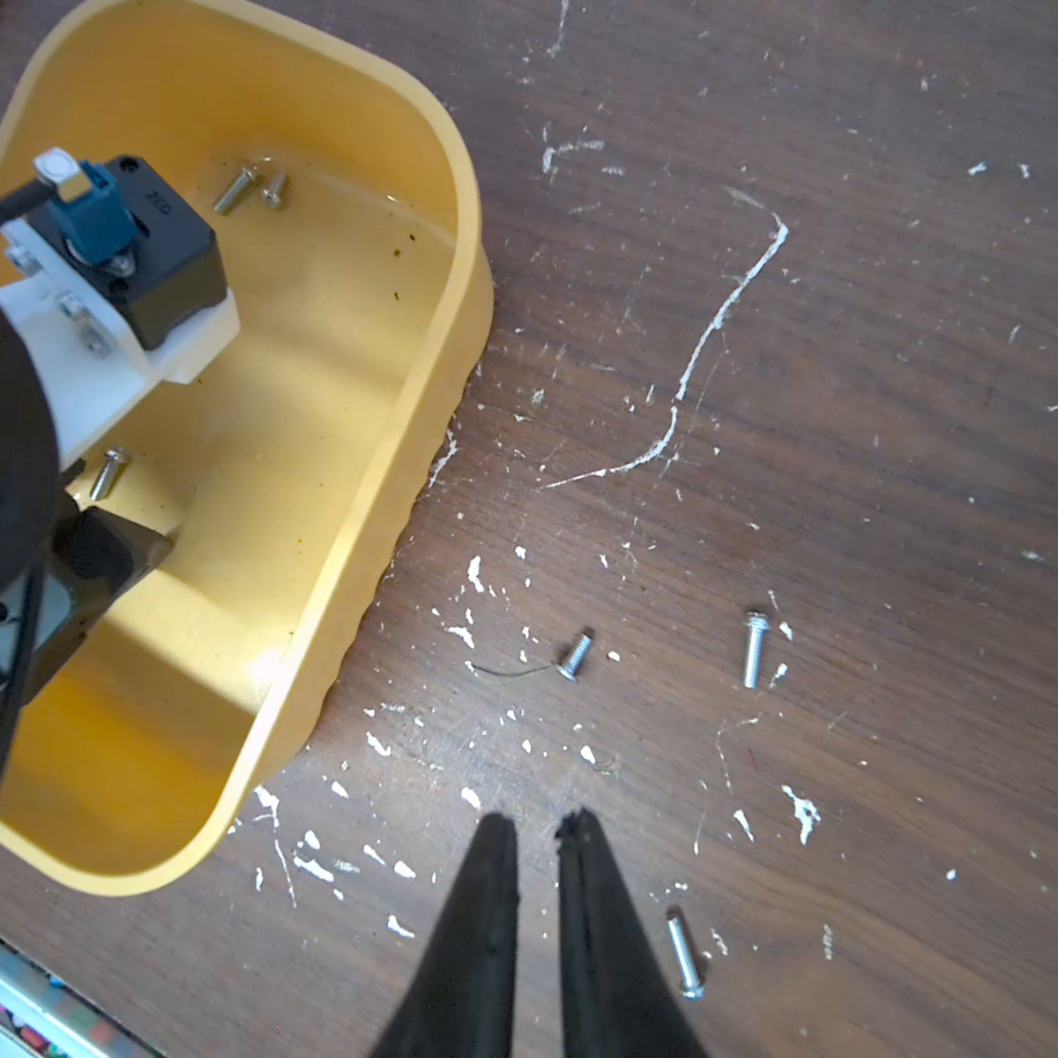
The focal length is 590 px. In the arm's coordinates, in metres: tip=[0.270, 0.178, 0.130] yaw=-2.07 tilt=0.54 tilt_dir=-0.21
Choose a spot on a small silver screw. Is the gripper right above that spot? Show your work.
Small silver screw: at (753, 619)
Spot straight below the gripper: (587, 687)
Gap right in the picture: about 0.057 m
Gap up in the picture: about 0.025 m
Picture right, in the arm's axes = (cos(yaw), sin(yaw)) = (cos(-2.07), sin(-2.07)) = (-0.479, -0.878)
Picture up, in the arm's axes = (-sin(yaw), cos(yaw)) = (0.878, -0.479)
Move = gap right * picture right + gap up * picture up = 0.057 * (-0.479, -0.878) + 0.025 * (0.878, -0.479) = (-0.005, -0.062) m
Target = tip + move = (0.270, 0.178) + (-0.005, -0.062) = (0.265, 0.116) m
Length of the move = sqrt((-0.005)^2 + (-0.062)^2) = 0.062 m
Lined up (within 0.02 m)? 0.062 >= 0.02, so no
